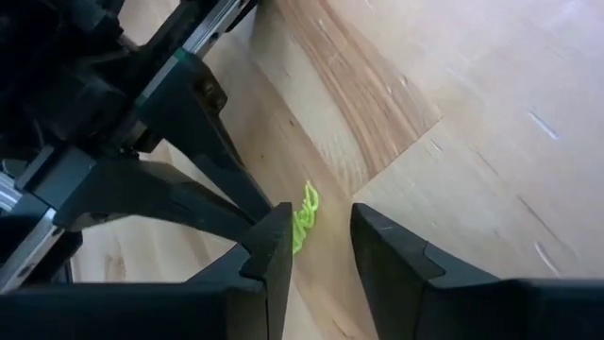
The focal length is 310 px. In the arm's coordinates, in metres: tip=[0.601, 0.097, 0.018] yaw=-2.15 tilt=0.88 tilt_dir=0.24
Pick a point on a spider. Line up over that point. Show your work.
Spider: pixel (306, 219)
Where the gripper would land: (343, 223)
Gap right in the picture ≈ -0.017 m
Gap up in the picture ≈ 0.002 m
Picture right, in the arm's axes = (cos(yaw), sin(yaw)) = (cos(-2.15), sin(-2.15)) = (-0.547, -0.837)
Picture up, in the arm's axes = (-sin(yaw), cos(yaw)) = (0.837, -0.547)
Move = gap right * picture right + gap up * picture up = -0.017 * (-0.547, -0.837) + 0.002 * (0.837, -0.547) = (0.011, 0.013) m
Goal = tip + move = (0.601, 0.097) + (0.011, 0.013) = (0.612, 0.110) m
Length of the move = sqrt(0.011^2 + 0.013^2) = 0.017 m
Lined up already (within 0.02 m)? 0.017 < 0.02, so yes
